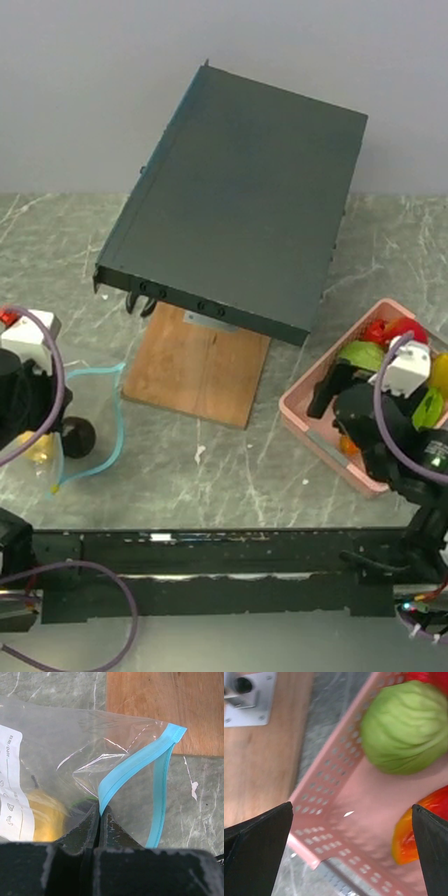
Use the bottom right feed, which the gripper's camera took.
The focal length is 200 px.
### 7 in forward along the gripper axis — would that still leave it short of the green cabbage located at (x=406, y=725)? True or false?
false

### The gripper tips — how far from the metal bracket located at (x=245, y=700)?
11.5 in

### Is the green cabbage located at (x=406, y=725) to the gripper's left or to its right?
right

